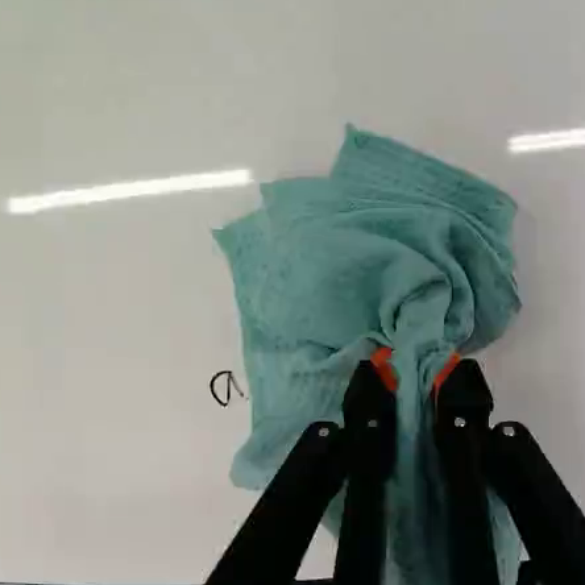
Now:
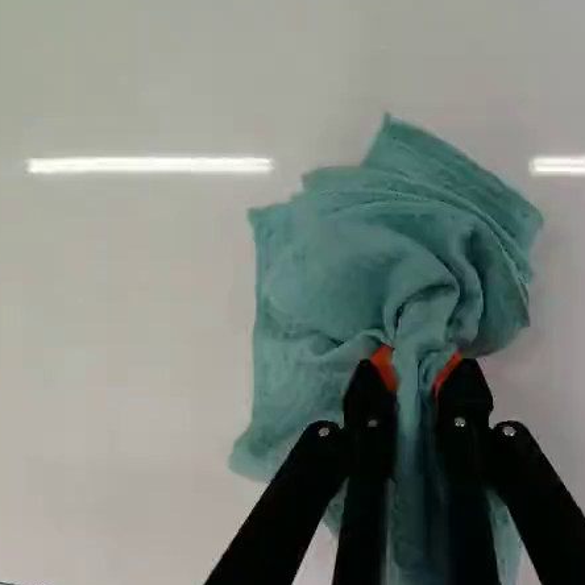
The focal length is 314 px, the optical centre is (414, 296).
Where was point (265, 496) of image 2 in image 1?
on the gripper
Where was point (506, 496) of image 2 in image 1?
on the gripper
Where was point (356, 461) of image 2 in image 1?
on the gripper
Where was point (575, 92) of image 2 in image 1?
[435, 38]
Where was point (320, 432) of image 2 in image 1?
on the gripper
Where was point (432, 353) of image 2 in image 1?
moved
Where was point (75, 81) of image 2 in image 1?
out of view
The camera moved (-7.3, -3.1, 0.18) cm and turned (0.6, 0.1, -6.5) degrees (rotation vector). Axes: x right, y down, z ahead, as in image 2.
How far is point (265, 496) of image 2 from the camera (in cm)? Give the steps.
In image 1: it moves with the camera, so can't triangulate
Depth ≈ 10.0 cm
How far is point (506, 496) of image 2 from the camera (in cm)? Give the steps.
In image 1: it moves with the camera, so can't triangulate
Depth ≈ 10.8 cm
